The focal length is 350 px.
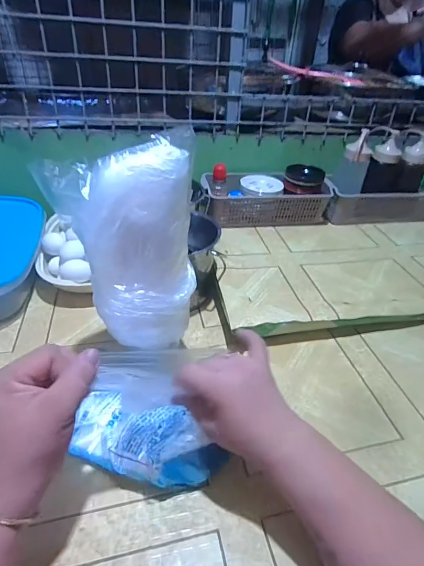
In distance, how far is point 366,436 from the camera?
45.6 centimetres

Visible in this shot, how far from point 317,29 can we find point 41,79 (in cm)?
129.4

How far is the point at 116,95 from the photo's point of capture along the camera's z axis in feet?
2.328

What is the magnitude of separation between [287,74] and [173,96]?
0.318 m

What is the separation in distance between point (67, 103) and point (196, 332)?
0.524m

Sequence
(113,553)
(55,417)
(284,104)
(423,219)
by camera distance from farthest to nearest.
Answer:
(423,219)
(284,104)
(113,553)
(55,417)

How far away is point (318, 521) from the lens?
0.983ft

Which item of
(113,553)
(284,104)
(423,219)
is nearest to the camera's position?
(113,553)

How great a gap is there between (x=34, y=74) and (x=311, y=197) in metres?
0.610

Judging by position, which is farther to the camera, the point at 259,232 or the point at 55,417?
the point at 259,232

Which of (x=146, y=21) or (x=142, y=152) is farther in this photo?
(x=146, y=21)

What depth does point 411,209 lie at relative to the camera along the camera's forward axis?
33.99 inches

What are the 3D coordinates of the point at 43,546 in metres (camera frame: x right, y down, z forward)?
(-0.161, 0.251, 0.336)

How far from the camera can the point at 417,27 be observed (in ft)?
3.888

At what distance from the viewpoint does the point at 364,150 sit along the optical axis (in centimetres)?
77.3

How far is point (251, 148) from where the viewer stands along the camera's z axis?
0.819 meters

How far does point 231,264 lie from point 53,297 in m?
0.338

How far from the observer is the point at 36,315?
0.616m

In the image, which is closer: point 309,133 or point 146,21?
point 146,21

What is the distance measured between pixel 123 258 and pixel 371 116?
738mm

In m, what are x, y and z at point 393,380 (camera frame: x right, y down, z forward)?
(0.273, 0.146, 0.527)

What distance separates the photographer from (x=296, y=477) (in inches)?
12.36

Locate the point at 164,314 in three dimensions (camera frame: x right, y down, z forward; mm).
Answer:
(-60, 39, 440)
